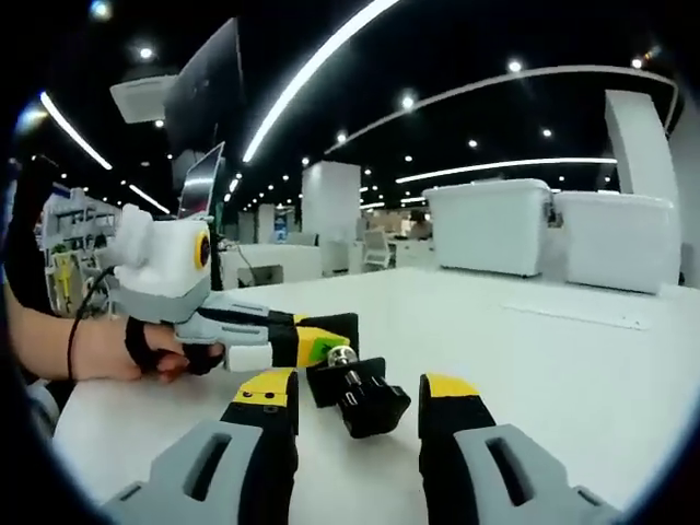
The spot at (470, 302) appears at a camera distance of 0.38 m.
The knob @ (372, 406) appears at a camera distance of 0.09 m.
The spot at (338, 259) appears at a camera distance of 4.27 m.
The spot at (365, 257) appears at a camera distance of 3.42 m.
